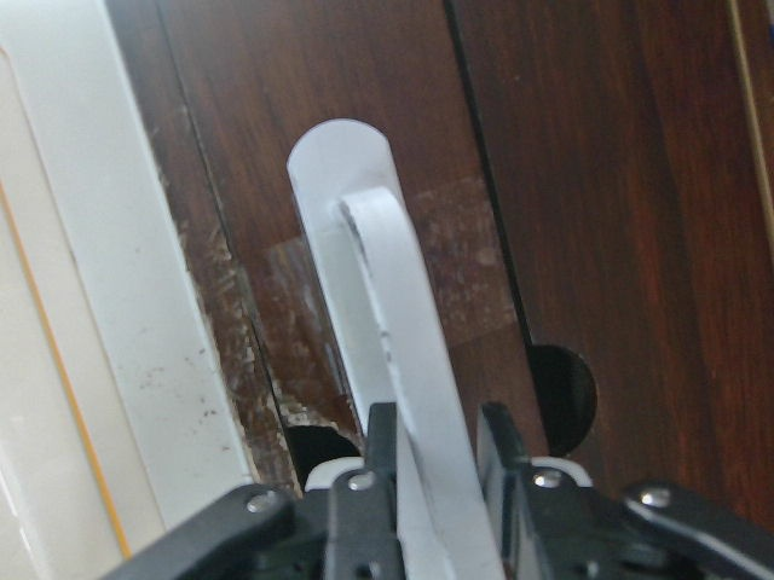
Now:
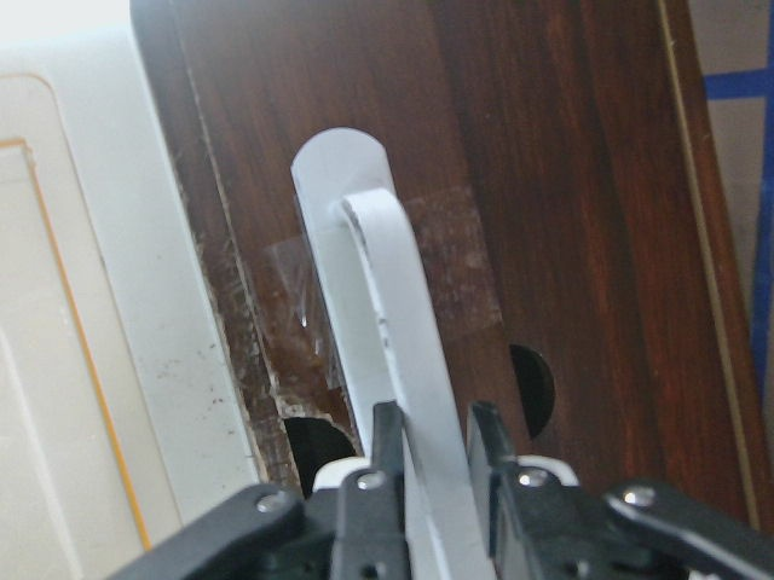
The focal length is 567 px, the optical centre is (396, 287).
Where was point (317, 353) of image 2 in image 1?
[320, 360]
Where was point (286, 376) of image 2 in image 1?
[288, 384]
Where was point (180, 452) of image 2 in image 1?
[169, 471]
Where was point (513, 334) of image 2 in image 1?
[546, 332]
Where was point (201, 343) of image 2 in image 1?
[188, 348]
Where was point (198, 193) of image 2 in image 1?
[180, 176]
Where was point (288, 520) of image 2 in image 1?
on the gripper
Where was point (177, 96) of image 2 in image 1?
[151, 61]
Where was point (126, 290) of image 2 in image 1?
[101, 289]
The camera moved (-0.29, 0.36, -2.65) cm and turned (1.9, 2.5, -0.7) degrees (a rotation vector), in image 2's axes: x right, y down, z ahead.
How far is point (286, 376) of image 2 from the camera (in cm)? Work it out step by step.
Match in image 1: (288, 384)
Lens distortion: small
With the camera's turn undone = (288, 384) rotated by (-1.9, -2.5, 0.7) degrees = (260, 403)
Disparity in y = 403 - 376 = 27 px
Pixels from centre = 403 - 287 = 116 px
Depth = (focal length * move down - pixels from centre * move ahead) / disparity = (567 * 0.36 - 116 * (-2.65)) / 27 = (204.12 - (-307.4)) / 27 = 511.52 / 27 = 18.9 cm
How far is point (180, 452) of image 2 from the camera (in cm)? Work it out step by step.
Match in image 1: (169, 471)
Lens distortion: small
With the camera's turn undone = (169, 471) rotated by (-1.9, -2.5, 0.7) degrees = (135, 493)
Disparity in x = 135 - 180 = -45 px
Pixels from centre = 135 - 396 = -261 px
Depth = (focal length * move right - pixels from centre * move ahead) / disparity = (567 * (-0.29) - (-261) * (-2.65)) / (-45) = (-164.43 - 691.65) / (-45) = -856.08 / (-45) = 19.0 cm
